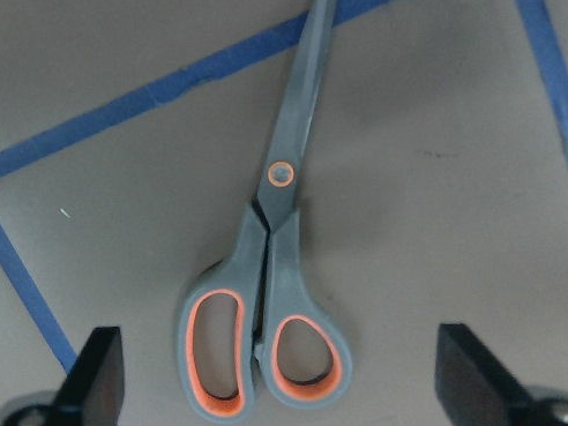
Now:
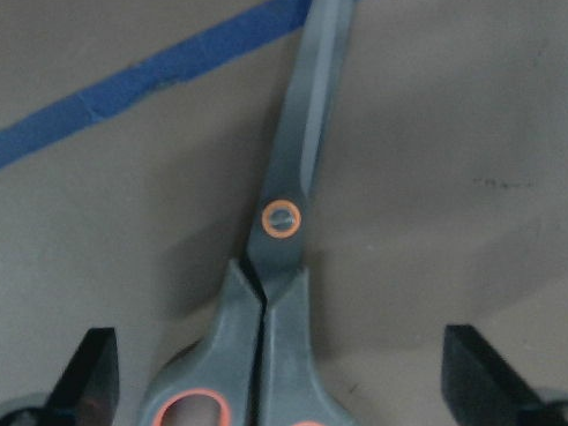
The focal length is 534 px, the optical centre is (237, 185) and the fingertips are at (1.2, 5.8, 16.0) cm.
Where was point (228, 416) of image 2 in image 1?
[242, 309]
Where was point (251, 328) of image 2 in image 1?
[259, 248]
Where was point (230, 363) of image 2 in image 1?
[244, 272]
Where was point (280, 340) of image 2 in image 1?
[278, 256]
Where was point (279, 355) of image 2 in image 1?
[278, 267]
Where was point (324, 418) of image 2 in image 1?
[309, 313]
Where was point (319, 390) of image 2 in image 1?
[305, 293]
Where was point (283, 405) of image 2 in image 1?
[280, 303]
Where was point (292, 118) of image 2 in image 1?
[292, 106]
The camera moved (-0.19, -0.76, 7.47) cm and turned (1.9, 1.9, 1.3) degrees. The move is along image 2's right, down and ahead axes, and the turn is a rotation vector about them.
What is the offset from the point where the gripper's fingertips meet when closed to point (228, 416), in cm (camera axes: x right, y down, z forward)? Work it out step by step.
Match in image 1: (242, 309)
Lens distortion: small
Without the rotation = (242, 309) rotated by (-1.9, -1.9, -1.3) degrees = (227, 328)
Shift in y = 328 − 416 = -88 px
Pixels from centre = 328 − 185 = 143 px
Depth = (focal length × move down − pixels from centre × move ahead) ÷ shift = (534 × (-0.76) − 143 × 7.47) ÷ (-88) = (-405.84 − 1068.21) ÷ (-88) = -1474.05 ÷ (-88) = 16.8 cm
Right of the camera = (x − centre x) × depth ÷ focal length = (228 − 237) × 16.8 ÷ 534 = -0.3 cm
Down from the camera = (y − centre y) × depth ÷ focal length = (416 − 185) × 16.8 ÷ 534 = 7.3 cm
Offset = (right, down, depth) − fingertips = (-0.3, 7.3, 16.8) − (1.2, 5.8, 16.0) = (-1.5, 1.5, 0.8) cm
Between the fingers? maybe
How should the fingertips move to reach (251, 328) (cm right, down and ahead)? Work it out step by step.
Match in image 1: (259, 248)
Lens distortion: small
Without the rotation = (259, 248) rotated by (-1.9, -1.9, -1.3) degrees = (243, 266)
Shift in y = 266 − 328 = -62 px
Pixels from centre = 266 − 185 = 81 px
Depth = (focal length × move down − pixels from centre × move ahead) ÷ shift = (534 × (-0.76) − 81 × 7.47) ÷ (-62) = (-405.84 − 605.07) ÷ (-62) = -1010.91 ÷ (-62) = 16.3 cm
Right of the camera = (x − centre x) × depth ÷ focal length = (251 − 237) × 16.3 ÷ 534 = 0.4 cm
Down from the camera = (y − centre y) × depth ÷ focal length = (328 − 185) × 16.3 ÷ 534 = 4.4 cm
Offset = (right, down, depth) − fingertips = (0.4, 4.4, 16.3) − (1.2, 5.8, 16.0) = (-0.8, -1.4, 0.3) cm
Between the fingers? maybe
